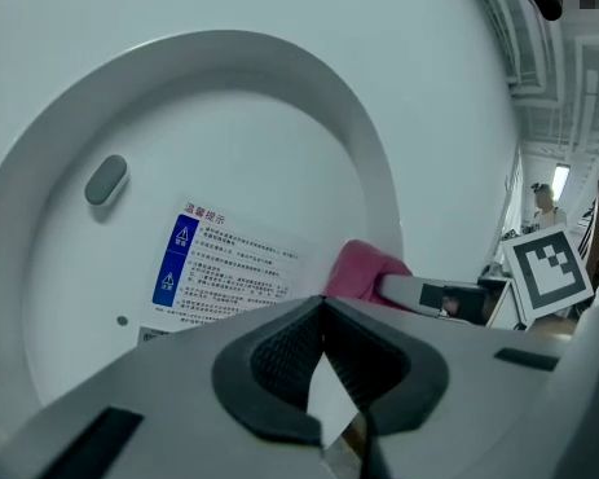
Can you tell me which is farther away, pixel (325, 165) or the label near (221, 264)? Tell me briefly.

Pixel (325, 165) sits farther back.

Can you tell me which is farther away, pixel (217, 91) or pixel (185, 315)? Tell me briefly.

Pixel (185, 315) sits farther back.

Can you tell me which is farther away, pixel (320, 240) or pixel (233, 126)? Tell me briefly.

Pixel (320, 240) sits farther back.

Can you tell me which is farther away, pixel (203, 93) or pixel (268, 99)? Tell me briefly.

Pixel (268, 99) sits farther back.

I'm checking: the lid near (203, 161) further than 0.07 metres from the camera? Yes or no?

Yes

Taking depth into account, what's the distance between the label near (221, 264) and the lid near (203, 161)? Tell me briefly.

It comes to 0.091 metres.

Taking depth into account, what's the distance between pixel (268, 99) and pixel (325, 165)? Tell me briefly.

The distance is about 0.097 metres.

